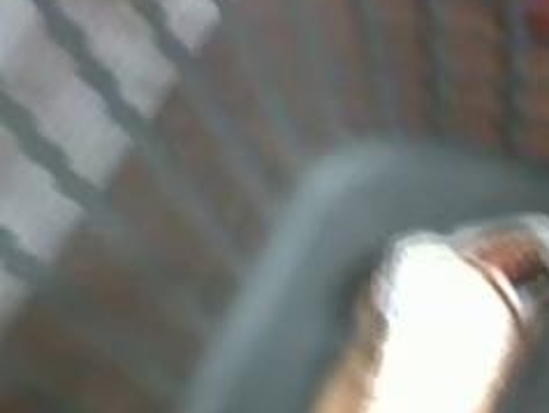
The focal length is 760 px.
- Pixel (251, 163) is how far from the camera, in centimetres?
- 35.3 cm, roughly.
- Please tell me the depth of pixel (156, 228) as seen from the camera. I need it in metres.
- I'd estimate 0.309 m.
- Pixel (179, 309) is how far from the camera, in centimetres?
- Pixel (179, 309) sits about 33.0 cm away.
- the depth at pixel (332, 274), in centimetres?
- It's roughly 37.3 cm from the lens.
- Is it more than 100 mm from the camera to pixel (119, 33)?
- yes
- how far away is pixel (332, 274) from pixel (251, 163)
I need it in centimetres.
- About 6.9 cm.
